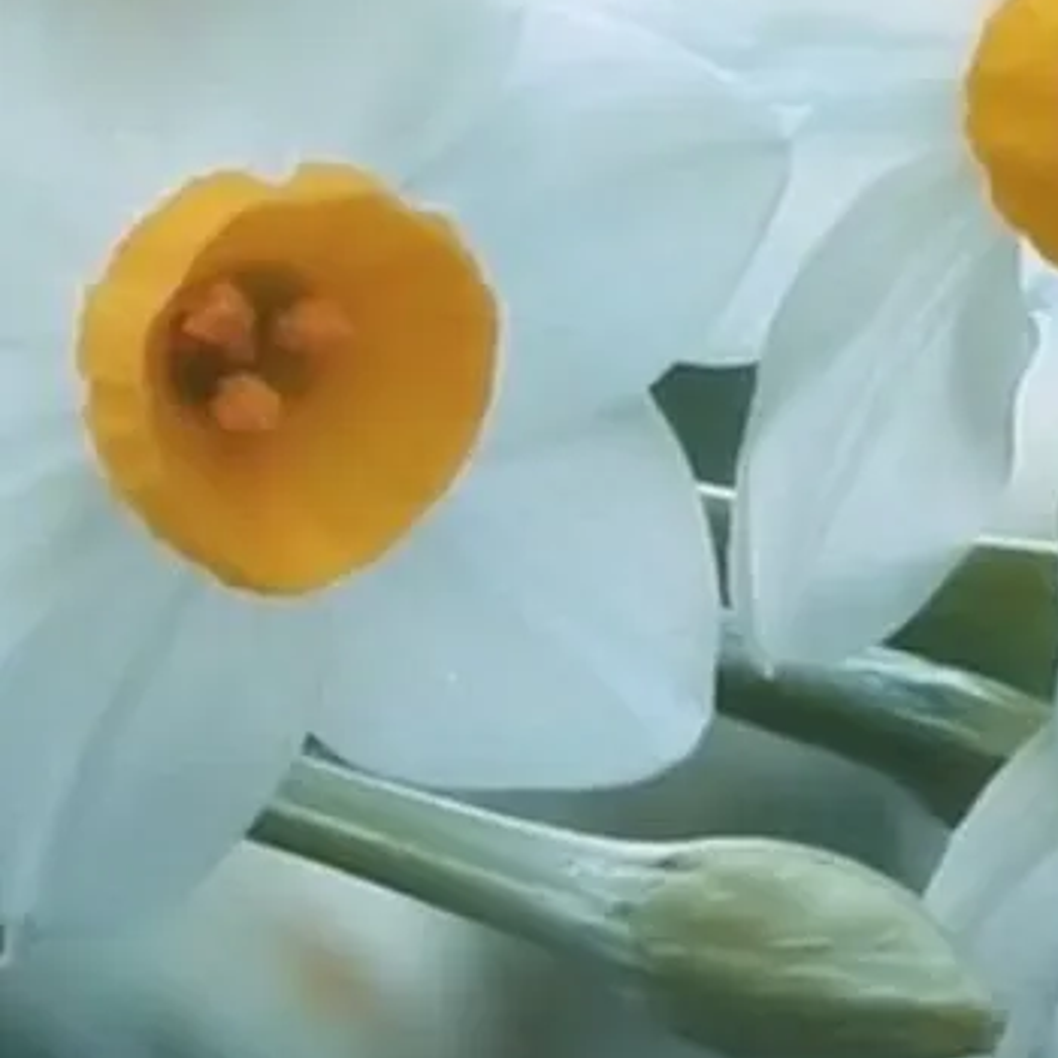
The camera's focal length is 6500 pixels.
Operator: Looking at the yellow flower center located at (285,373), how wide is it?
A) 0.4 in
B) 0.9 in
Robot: A
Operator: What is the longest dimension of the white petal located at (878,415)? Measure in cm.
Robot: 1.4 cm
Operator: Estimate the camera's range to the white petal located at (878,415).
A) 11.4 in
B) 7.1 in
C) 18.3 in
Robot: B
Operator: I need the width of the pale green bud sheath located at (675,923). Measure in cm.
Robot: 0.5 cm
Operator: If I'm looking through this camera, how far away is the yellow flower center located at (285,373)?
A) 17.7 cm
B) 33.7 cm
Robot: A
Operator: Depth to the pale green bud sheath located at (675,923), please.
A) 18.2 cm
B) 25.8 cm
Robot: A
